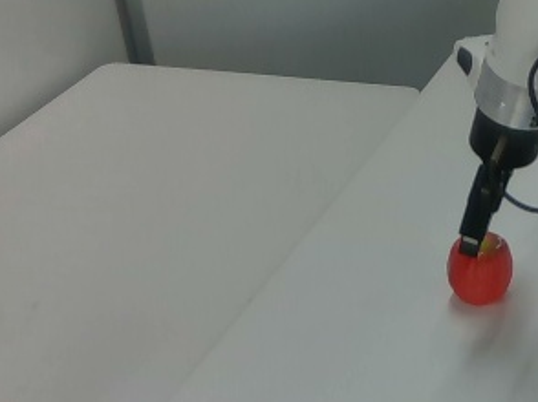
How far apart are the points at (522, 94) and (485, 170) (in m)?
0.106
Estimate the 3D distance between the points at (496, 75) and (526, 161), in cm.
10.8
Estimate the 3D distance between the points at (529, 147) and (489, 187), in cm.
5.6
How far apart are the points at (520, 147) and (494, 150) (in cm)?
2.6
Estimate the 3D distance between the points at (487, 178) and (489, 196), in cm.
2.8
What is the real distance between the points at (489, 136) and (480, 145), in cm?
1.8
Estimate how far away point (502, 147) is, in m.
1.115
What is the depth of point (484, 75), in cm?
108.1
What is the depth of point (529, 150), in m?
1.124
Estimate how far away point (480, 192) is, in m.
1.124
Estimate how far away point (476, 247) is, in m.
1.200
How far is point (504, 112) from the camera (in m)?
1.079
